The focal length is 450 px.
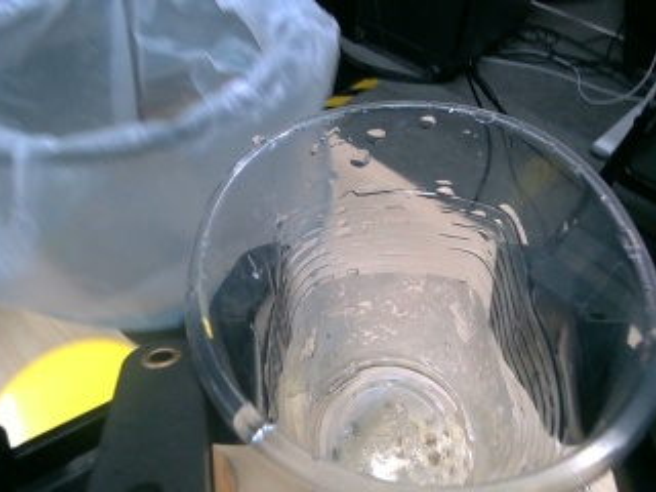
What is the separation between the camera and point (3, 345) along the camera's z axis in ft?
1.408

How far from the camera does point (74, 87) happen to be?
370mm

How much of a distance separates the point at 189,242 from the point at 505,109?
167.3 cm

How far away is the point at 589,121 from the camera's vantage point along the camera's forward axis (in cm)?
162.3

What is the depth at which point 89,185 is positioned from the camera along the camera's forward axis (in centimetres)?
20.7

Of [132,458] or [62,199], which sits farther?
[62,199]

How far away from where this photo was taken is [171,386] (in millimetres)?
65

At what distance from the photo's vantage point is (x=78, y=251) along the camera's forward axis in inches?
8.90

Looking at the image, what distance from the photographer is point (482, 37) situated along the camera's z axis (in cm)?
171.8

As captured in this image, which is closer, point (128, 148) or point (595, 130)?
point (128, 148)

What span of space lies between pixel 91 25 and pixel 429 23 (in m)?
1.515

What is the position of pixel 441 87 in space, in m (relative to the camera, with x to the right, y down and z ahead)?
(0.445, -0.620, 1.713)

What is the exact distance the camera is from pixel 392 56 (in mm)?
1773

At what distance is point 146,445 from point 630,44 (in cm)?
228.5

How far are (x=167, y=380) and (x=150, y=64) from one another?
36.2 cm

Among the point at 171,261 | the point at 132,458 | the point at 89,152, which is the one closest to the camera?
the point at 132,458

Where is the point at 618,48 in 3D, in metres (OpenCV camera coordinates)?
(1.263, -0.862, 1.858)
